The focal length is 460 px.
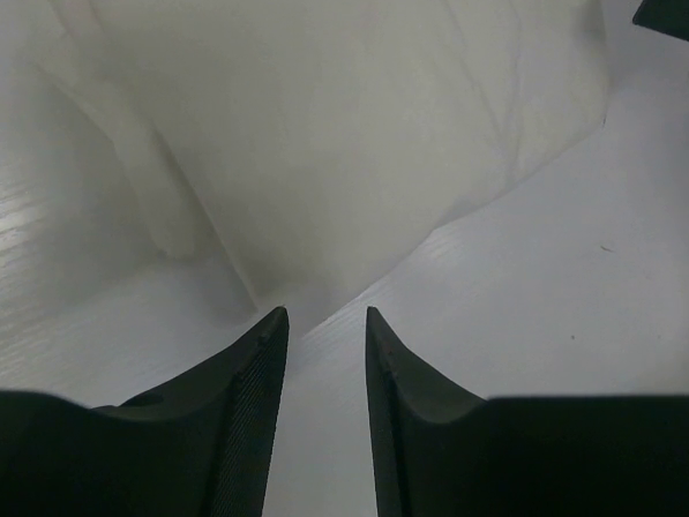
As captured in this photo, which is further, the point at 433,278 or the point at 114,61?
the point at 433,278

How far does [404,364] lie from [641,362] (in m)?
0.407

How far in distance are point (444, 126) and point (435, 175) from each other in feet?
0.067

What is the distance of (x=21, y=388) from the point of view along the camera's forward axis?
16.1 cm

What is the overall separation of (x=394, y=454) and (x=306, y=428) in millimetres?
177

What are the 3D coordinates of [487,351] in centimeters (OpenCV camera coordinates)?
(9.2, 6.0, 29.1)

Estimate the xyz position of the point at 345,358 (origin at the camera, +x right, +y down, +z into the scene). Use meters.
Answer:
(0.001, 0.052, 0.234)

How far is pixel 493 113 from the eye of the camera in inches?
7.88

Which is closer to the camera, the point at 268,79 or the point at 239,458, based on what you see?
the point at 239,458

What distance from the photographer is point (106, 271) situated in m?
0.170

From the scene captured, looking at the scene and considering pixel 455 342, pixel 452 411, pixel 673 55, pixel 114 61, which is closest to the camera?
pixel 452 411

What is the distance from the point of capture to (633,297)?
378mm

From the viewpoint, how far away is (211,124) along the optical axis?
0.465ft

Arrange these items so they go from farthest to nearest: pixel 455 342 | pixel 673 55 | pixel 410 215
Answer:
pixel 673 55 → pixel 455 342 → pixel 410 215

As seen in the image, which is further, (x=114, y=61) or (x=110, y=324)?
(x=110, y=324)

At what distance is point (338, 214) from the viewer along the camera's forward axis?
17.0 centimetres

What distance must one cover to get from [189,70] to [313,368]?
0.145 m

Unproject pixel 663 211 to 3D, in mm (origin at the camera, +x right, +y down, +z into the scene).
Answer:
(269, -39, 380)

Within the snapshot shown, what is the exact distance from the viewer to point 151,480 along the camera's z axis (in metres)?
0.052

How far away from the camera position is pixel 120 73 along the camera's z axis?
137mm

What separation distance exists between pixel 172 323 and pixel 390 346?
112 millimetres

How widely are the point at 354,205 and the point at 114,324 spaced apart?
10.4 centimetres

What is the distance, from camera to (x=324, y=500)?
0.793 ft
